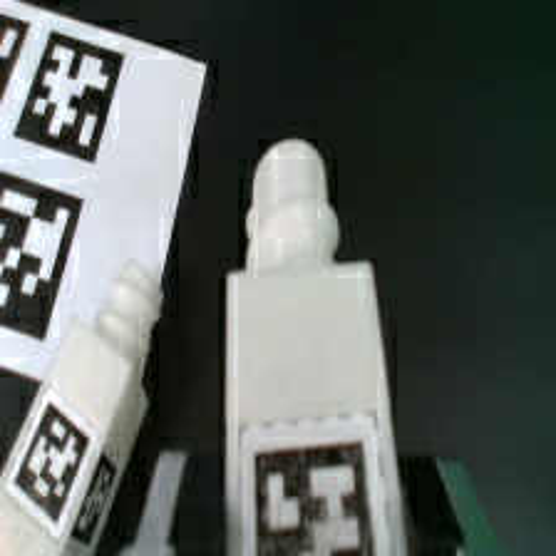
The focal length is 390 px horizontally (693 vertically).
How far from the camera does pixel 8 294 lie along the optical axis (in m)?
0.20

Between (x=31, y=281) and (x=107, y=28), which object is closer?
(x=31, y=281)

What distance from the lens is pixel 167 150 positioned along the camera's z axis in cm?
22.8

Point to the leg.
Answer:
(309,336)

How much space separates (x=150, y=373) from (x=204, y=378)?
0.03 meters

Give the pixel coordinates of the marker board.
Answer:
(75,174)

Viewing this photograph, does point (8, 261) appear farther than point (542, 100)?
No

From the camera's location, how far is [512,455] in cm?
19.8

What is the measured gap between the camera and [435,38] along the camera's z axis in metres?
0.27

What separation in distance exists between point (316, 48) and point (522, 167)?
0.14 m

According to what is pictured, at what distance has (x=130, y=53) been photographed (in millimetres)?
244

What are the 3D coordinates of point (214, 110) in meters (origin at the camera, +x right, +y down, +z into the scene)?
(-0.041, -0.056, 0.239)

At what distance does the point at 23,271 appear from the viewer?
200mm

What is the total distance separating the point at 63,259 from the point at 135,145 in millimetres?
52

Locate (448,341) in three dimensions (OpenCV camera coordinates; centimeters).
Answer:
(9.0, 2.1, 21.2)

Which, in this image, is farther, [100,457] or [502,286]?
[502,286]

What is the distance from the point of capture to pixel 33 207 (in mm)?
210

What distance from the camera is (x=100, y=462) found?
159mm

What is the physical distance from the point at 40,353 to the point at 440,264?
0.694 ft
